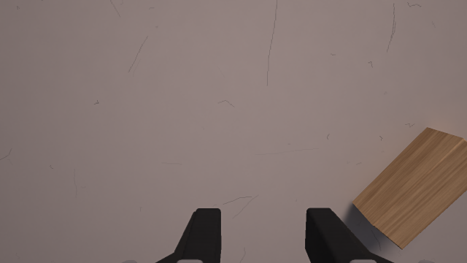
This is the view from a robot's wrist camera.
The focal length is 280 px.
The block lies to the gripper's right.
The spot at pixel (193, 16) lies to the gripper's left.
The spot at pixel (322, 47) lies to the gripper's right.
